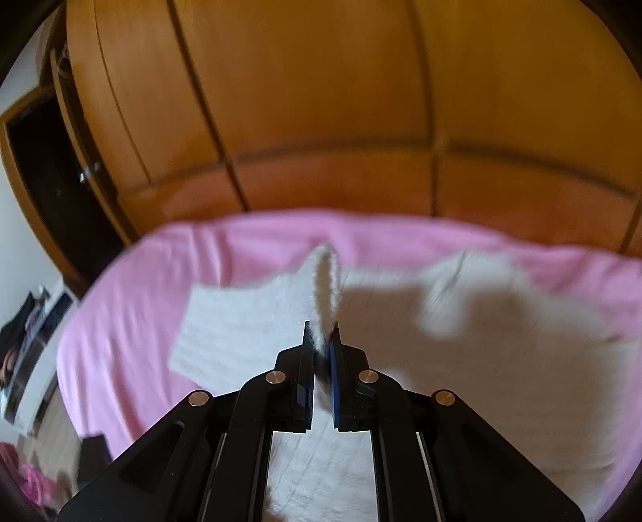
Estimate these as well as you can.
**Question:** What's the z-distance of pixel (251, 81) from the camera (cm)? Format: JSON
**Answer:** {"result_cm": 30.4}

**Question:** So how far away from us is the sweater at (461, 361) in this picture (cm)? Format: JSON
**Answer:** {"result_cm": 19.4}

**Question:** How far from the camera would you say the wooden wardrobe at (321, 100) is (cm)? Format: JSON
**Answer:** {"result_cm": 29.6}

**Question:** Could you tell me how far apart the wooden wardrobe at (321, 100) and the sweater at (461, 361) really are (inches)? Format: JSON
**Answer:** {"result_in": 14.4}

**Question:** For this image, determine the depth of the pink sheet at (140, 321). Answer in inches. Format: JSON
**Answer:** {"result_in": 14.8}

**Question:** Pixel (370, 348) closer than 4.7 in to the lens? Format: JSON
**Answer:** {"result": false}

